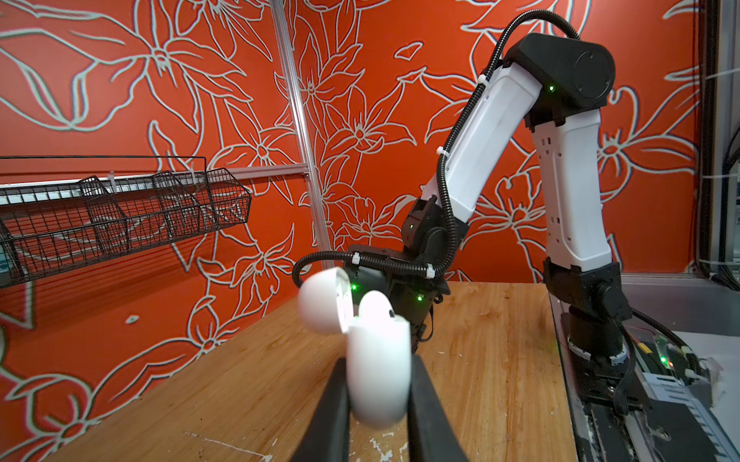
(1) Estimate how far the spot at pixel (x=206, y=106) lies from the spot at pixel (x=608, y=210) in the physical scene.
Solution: 1030 mm.
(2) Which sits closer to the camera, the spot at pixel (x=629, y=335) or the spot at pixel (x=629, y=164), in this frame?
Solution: The spot at pixel (x=629, y=335).
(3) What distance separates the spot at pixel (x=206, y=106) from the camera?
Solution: 681 mm.
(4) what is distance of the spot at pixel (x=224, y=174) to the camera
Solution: 687 mm.
